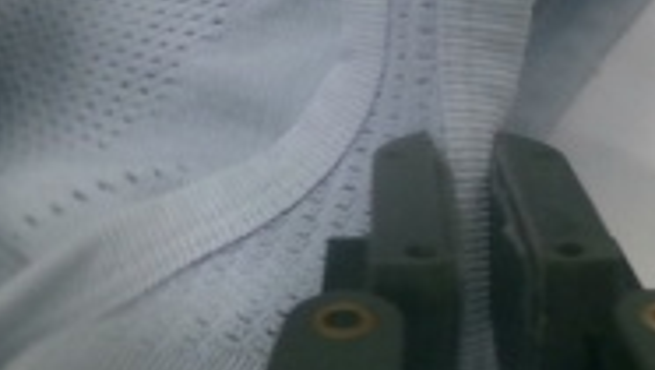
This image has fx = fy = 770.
Pixel (403, 47) vs pixel (519, 343), which is nearer the lens?

pixel (519, 343)

Tell me how far it is between pixel (508, 276) and pixel (537, 86). Report lengths in metres. A rough figure will do.

0.05

Which is nearest the camera out of pixel (537, 86) and pixel (456, 15)?

pixel (456, 15)

Checking: how far is pixel (607, 82) from my camera right now? Report lengths in metres. A rough figure will do.

0.12

From the camera, how far is pixel (508, 276)? Report lengths in metres. A rough figure will do.

0.08

Compute the norm of the vector from pixel (607, 82) to pixel (456, 15). Report lengths in metres. A rough figure will do.

0.04

Let me know the depth of pixel (61, 199). Report lengths in metres. A rough figure will do.

0.13

